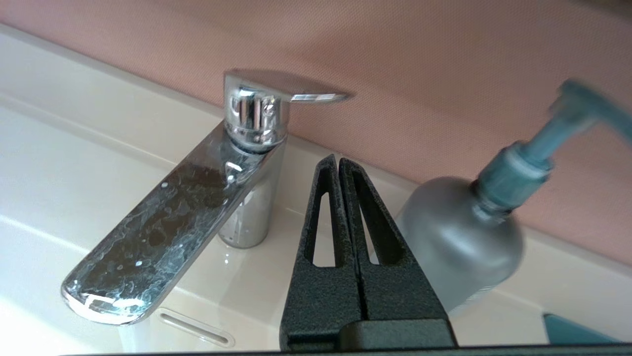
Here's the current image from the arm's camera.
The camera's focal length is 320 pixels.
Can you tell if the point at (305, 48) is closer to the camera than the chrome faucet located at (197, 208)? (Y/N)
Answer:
N
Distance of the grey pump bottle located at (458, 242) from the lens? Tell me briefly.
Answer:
It's roughly 17.1 cm from the lens.
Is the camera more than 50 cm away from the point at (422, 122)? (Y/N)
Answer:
N
